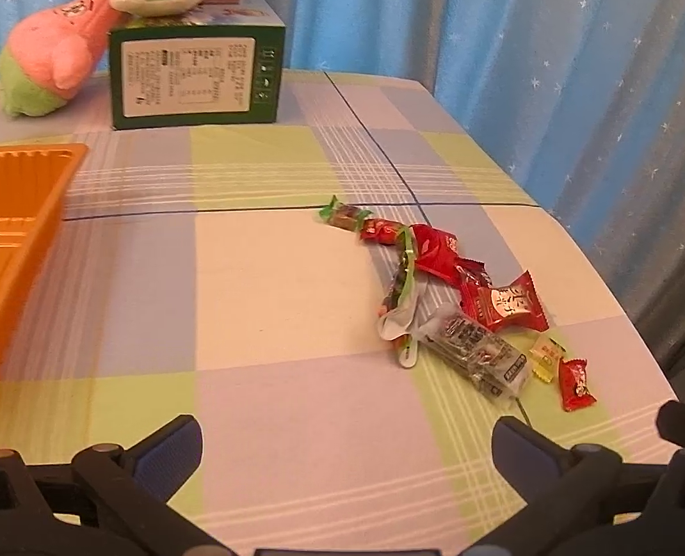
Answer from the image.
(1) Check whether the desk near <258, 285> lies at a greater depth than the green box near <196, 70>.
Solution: No.
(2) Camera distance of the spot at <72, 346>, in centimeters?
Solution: 29.6
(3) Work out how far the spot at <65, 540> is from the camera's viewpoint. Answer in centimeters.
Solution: 5.5
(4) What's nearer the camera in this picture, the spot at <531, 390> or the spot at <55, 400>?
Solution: spot at <55, 400>
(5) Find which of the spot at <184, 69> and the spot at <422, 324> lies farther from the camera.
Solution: spot at <184, 69>
